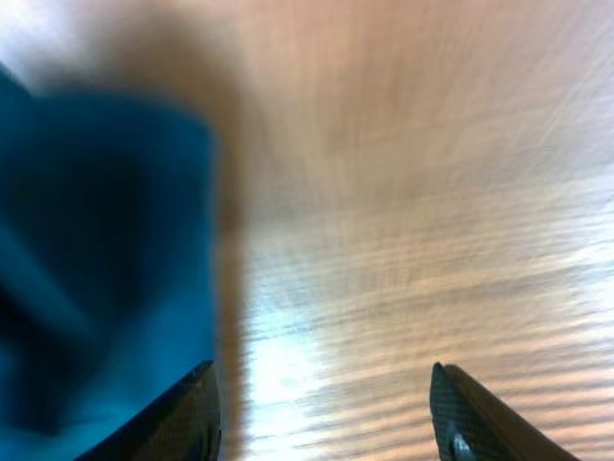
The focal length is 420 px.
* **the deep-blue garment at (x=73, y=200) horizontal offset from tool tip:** Left 10.5cm
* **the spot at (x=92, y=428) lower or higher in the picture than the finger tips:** Lower
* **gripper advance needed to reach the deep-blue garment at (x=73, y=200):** 8.2cm
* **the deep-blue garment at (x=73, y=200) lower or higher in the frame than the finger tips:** Higher
